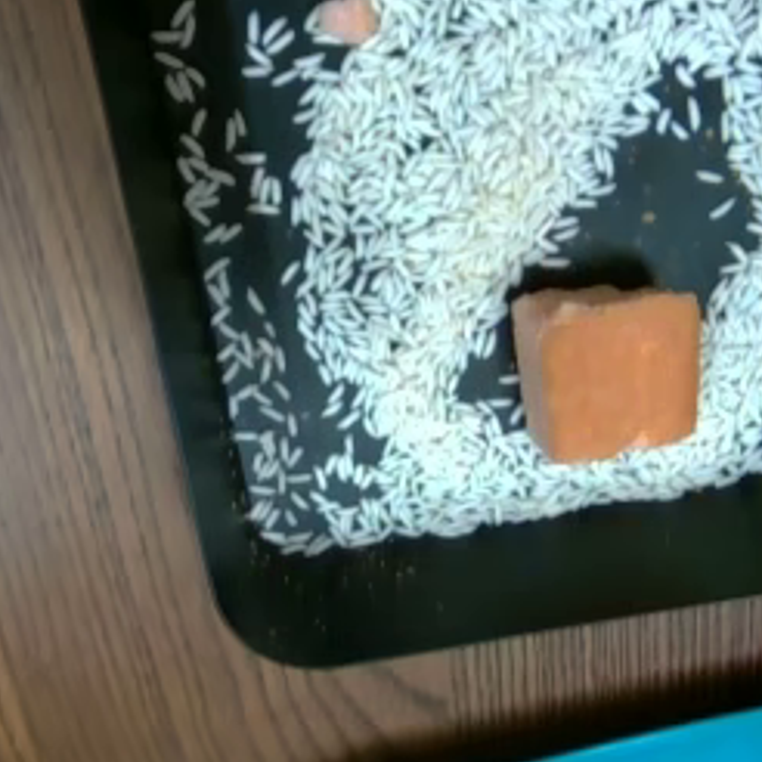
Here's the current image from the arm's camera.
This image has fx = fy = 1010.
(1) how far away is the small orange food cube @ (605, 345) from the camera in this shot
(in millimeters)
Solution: ~222 millimeters
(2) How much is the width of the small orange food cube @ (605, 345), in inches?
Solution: ~1.5 inches
